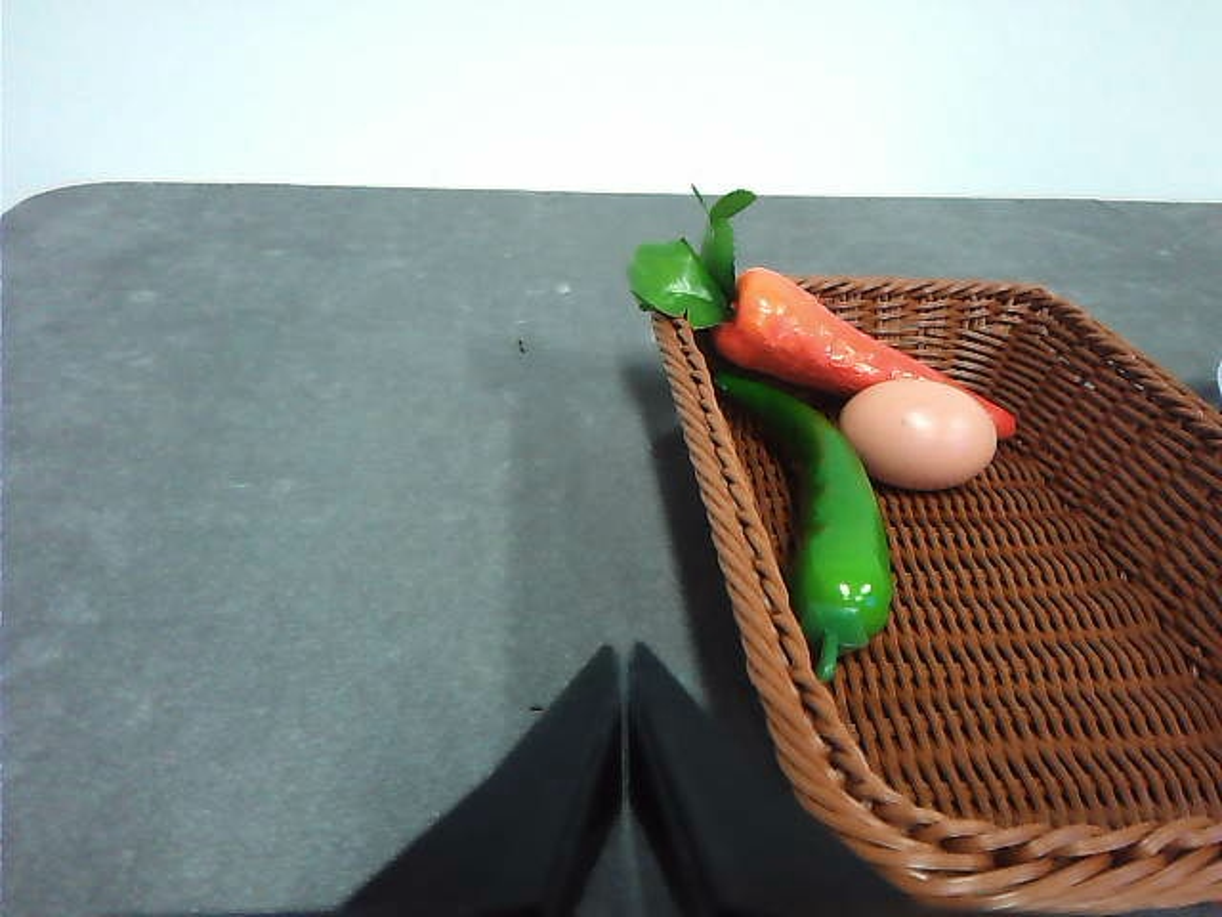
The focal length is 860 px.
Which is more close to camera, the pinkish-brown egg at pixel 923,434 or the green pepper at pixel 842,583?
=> The green pepper
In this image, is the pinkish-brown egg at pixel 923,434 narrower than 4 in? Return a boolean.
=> True
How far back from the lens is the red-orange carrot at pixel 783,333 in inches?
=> Around 14.0 in
